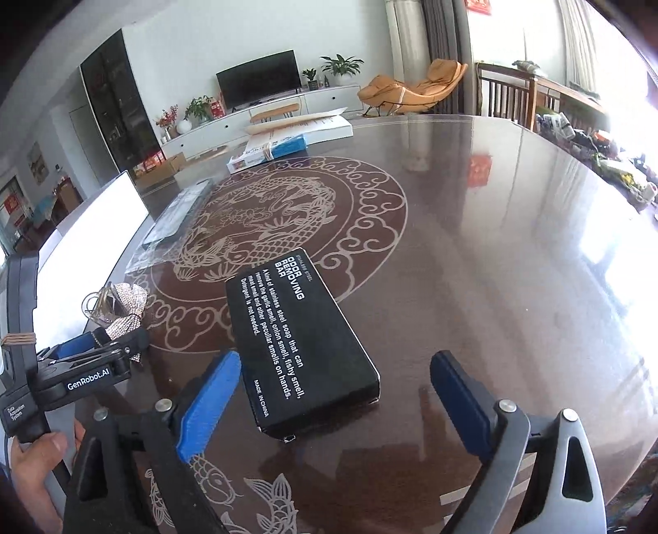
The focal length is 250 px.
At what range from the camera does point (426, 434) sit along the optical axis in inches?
4.24

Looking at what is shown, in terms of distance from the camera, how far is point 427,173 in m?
0.279

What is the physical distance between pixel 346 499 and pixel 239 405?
83 millimetres

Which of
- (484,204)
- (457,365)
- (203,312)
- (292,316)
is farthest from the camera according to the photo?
(484,204)

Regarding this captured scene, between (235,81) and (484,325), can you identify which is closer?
(484,325)

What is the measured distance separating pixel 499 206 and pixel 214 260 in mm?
301

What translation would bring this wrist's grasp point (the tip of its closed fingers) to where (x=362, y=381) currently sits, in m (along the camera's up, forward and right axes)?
(-0.005, -0.029, 0.011)

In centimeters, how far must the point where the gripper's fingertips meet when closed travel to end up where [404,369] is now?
4.2

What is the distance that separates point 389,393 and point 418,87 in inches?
93.75

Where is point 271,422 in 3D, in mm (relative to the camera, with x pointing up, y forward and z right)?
(-59, 93, -26)

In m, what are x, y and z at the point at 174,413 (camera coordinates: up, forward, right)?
(-0.043, 0.063, -0.052)

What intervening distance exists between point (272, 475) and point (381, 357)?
0.305 ft

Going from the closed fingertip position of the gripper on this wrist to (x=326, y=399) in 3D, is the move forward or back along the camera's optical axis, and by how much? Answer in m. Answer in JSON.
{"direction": "back", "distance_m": 0.031}

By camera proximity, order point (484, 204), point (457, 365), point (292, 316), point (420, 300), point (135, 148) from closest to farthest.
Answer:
point (457, 365), point (292, 316), point (420, 300), point (484, 204), point (135, 148)

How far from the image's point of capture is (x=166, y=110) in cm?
202.6

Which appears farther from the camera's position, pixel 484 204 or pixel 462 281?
pixel 484 204

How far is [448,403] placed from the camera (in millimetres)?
84

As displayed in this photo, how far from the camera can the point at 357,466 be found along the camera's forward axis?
0.103 m

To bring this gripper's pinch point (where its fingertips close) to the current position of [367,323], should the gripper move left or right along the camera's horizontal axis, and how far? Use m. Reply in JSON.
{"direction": "right", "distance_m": 0.021}

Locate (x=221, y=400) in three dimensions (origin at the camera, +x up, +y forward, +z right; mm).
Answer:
(-49, 89, -46)

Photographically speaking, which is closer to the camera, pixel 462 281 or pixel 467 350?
pixel 467 350

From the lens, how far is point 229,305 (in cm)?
14.3

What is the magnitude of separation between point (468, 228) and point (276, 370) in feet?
0.646

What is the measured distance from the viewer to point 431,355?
13.7 cm

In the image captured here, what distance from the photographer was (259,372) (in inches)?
4.33

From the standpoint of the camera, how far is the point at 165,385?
14.7 centimetres

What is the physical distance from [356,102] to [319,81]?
49.9 centimetres
